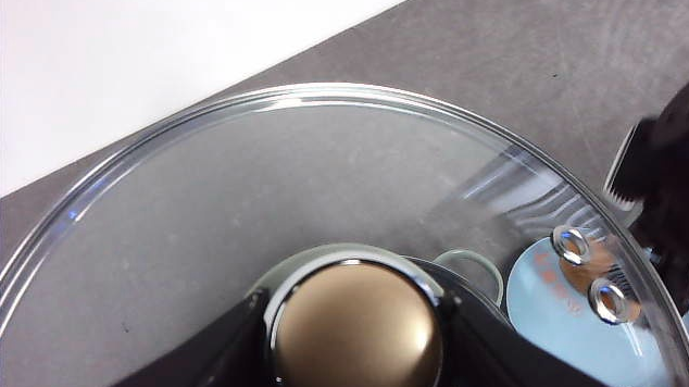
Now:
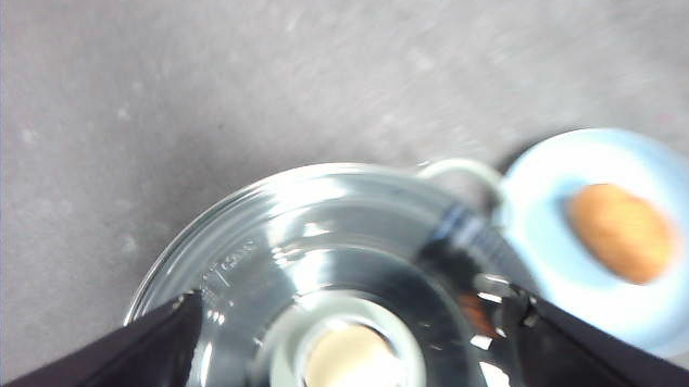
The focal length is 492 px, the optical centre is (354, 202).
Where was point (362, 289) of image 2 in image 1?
hidden
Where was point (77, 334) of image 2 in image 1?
hidden
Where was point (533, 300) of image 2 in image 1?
on the gripper
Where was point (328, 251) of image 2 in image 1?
hidden
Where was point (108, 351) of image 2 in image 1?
on the gripper
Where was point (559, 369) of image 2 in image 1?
on the gripper
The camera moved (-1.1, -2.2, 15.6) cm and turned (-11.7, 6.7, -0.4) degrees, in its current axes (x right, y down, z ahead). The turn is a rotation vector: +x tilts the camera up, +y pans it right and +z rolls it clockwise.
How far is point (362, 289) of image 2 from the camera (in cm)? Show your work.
Same point in image 1: hidden, so can't triangulate
Depth ≈ 33.3 cm
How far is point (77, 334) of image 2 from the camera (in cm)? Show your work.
Same point in image 1: hidden, so can't triangulate
Depth ≈ 40.0 cm
